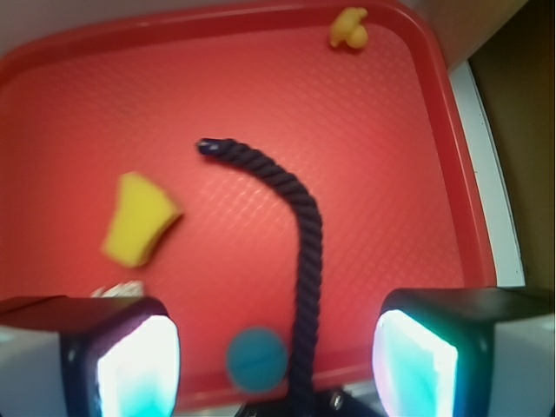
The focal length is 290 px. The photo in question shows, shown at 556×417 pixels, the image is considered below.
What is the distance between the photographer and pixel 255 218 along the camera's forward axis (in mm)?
222

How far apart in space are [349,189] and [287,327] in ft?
0.381

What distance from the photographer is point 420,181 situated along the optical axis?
229 millimetres

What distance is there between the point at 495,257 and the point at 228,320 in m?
0.226

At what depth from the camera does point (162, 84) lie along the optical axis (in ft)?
0.769

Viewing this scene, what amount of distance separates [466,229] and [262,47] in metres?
0.225

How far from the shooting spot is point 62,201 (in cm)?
22.1

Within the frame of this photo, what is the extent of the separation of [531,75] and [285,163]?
0.668 ft

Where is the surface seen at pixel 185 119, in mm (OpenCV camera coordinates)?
(-64, -76, 231)

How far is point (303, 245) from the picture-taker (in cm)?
21.0

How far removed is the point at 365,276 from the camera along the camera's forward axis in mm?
218

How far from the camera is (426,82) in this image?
0.771 ft

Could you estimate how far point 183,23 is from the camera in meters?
0.233

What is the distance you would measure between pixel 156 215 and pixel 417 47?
0.844 ft

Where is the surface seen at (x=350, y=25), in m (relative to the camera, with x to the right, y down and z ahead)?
(0.072, -0.155, 0.229)

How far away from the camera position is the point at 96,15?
0.228 meters

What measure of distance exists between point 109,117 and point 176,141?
61mm

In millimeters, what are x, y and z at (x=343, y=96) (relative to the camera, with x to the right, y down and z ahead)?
(66, -97, 236)
